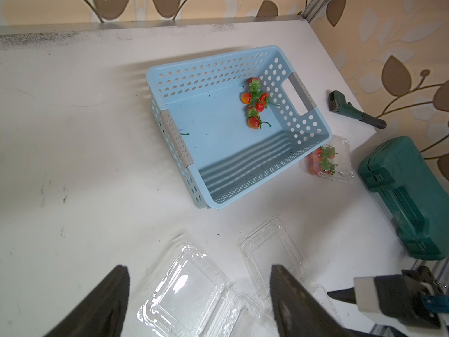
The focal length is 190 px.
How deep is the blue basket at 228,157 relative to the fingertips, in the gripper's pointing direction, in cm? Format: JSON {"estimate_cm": 27.0}
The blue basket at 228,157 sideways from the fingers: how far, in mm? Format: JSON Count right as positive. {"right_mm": 54}
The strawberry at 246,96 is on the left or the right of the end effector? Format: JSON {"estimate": "right"}
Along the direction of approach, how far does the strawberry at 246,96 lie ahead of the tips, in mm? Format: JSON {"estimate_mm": 375}
